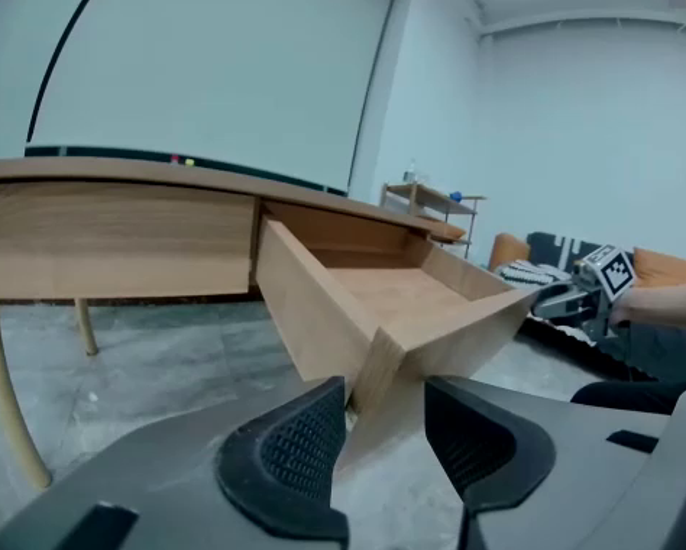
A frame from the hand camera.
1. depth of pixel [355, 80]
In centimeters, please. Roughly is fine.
Estimated at 111cm.
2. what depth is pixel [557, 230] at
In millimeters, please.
Roughly 1081mm from the viewpoint.
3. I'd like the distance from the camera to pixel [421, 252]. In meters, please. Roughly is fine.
0.46m.
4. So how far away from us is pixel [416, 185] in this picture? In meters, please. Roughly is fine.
1.00m, roughly.
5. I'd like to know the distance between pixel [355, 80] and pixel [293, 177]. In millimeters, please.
Estimated: 766mm.
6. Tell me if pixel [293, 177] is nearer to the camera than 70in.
yes
